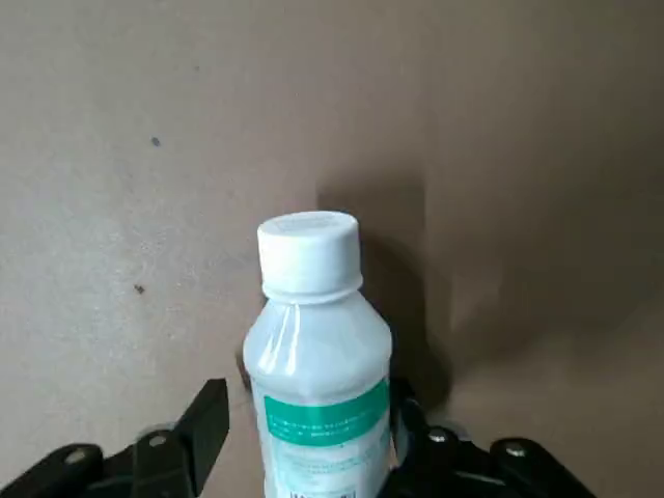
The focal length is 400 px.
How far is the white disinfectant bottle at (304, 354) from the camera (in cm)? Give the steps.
Physical size ≈ 4.3 cm
Endpoints: (244, 354), (390, 354)
Size in pixels = 390 - 244 = 146 px
Depth = focal length × physical size / size in pixels = 400 × 4.3 / 146 = 11.8 cm
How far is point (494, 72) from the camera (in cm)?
11.5
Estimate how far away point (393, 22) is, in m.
0.113
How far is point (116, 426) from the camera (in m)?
0.173
